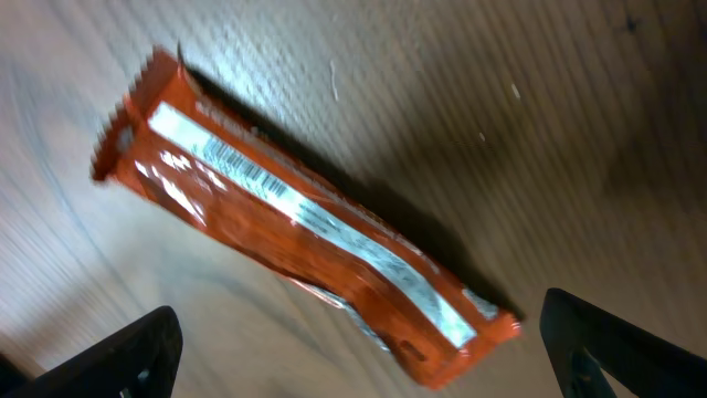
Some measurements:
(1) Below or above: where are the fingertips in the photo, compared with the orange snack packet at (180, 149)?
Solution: The fingertips appear below the orange snack packet at (180, 149) in the photo.
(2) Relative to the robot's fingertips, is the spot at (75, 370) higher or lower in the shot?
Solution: The spot at (75, 370) is lower in the shot.
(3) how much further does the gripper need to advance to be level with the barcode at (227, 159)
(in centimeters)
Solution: 4.8 centimeters forward.
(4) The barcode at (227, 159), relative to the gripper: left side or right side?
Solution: Going by the photo, left.
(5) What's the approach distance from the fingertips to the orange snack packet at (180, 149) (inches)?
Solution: Still 1.9 inches.
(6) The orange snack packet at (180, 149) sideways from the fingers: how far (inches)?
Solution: It's 2.4 inches left.
